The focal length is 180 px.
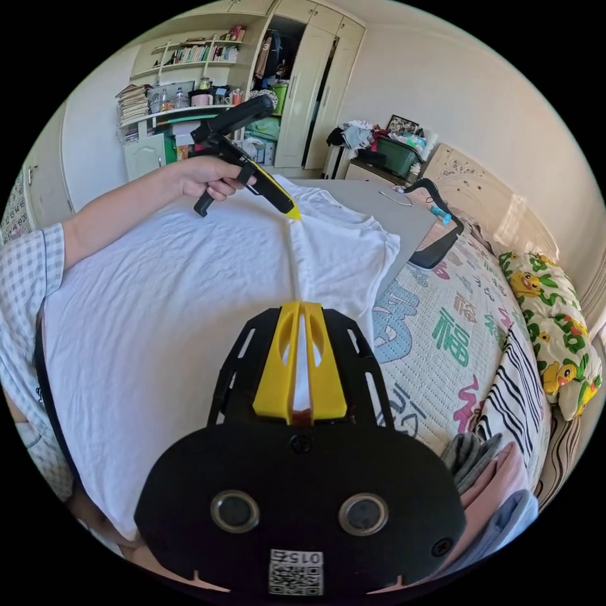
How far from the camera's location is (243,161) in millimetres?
201

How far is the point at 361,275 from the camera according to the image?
10.49 inches

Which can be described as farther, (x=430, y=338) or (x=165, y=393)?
(x=430, y=338)

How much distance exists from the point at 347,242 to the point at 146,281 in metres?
0.329

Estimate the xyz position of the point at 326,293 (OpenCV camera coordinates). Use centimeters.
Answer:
(3.0, -1.8, 23.0)

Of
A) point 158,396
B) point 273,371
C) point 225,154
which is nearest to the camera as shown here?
point 273,371

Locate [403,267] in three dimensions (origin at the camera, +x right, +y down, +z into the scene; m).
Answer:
(0.205, -0.080, 0.326)

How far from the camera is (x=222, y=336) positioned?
0.552 ft

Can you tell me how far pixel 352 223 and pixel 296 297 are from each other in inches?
10.51

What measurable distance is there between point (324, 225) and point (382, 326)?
0.224 metres

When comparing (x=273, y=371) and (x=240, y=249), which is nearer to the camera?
(x=273, y=371)

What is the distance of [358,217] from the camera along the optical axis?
395 mm

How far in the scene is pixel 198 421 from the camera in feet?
0.383

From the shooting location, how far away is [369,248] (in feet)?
1.019

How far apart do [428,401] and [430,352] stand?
74mm

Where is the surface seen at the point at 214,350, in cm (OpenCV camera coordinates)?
(-8.6, 4.2, 15.8)

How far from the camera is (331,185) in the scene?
571 millimetres

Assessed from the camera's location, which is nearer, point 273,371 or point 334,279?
point 273,371

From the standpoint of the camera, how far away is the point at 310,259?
0.263 meters

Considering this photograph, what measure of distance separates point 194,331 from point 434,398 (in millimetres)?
296

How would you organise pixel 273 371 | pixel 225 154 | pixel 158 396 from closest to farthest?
pixel 273 371, pixel 158 396, pixel 225 154

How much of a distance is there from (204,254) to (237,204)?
0.585 feet

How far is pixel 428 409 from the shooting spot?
16.3 cm
